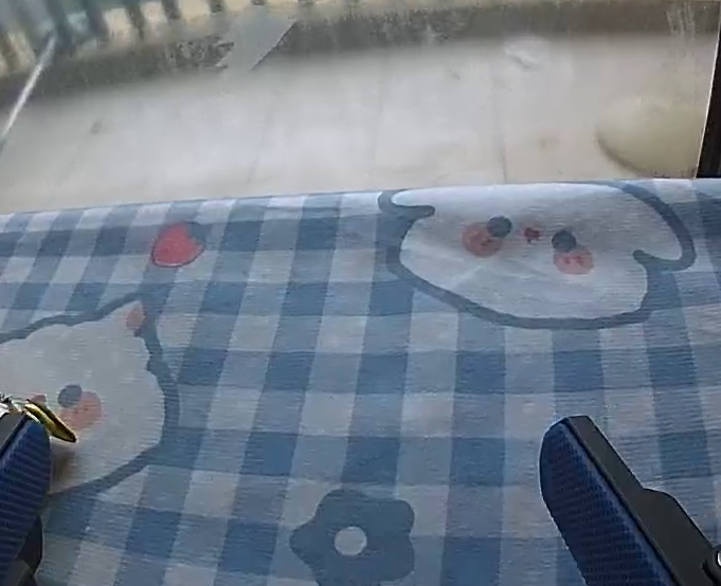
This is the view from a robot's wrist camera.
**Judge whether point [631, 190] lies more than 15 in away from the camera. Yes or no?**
No

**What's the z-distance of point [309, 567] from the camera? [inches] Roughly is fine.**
About 6 in

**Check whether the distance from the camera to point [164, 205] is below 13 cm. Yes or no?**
No

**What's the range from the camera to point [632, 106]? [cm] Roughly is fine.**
About 44 cm

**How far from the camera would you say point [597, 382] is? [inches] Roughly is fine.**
About 7 in

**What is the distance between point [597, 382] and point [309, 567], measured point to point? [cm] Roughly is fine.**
About 10 cm

